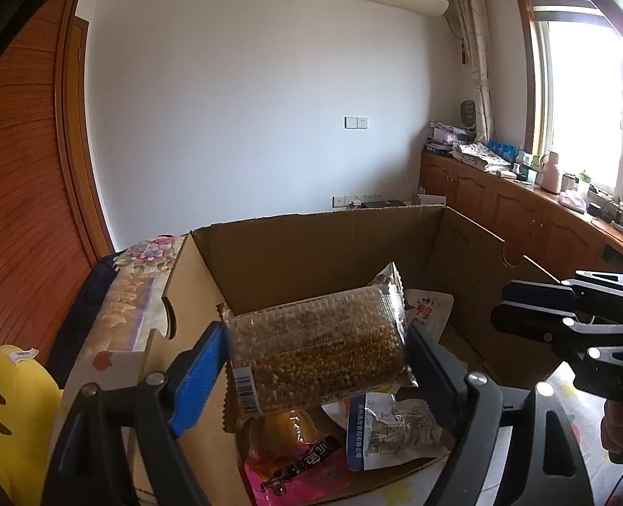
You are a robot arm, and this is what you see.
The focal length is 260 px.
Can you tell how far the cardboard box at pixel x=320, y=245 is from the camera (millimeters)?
277 mm

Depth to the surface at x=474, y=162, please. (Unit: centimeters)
132.6 cm

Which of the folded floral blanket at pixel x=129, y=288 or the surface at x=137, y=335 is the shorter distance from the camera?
the surface at x=137, y=335

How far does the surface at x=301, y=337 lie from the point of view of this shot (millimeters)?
103 mm

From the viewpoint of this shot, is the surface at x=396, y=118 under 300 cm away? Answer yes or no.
yes

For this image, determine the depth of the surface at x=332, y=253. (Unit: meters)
0.285 m

